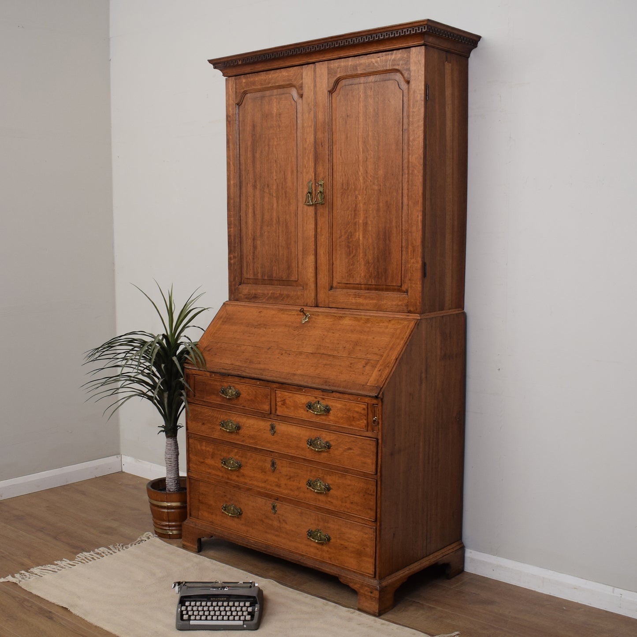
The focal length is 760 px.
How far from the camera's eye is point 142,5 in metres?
4.14

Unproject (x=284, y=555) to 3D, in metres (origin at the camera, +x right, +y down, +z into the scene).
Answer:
(-0.13, 0.91, 2.93)

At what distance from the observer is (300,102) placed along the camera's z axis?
2.99 m

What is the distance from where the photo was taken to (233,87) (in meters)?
3.21

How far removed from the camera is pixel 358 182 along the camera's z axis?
9.39 feet

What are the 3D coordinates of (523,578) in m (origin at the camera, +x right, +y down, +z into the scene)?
(0.80, 1.01, 2.95)

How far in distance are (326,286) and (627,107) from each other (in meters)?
1.25

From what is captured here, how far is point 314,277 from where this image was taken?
118 inches

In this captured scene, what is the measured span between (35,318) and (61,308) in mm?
162

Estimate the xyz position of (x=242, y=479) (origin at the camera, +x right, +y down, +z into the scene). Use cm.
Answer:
(-31, 65, 305)

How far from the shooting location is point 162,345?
128 inches

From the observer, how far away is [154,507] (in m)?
3.44

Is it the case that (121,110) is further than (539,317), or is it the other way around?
(121,110)

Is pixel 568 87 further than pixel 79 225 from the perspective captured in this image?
No

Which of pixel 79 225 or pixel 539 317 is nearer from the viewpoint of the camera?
pixel 539 317

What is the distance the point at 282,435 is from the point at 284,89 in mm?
1370

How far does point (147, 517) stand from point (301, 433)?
1.27m

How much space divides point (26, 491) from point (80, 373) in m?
0.69

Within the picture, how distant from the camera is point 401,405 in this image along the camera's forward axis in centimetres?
269

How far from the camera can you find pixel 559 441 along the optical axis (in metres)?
2.84

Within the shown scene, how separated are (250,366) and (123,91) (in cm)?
215
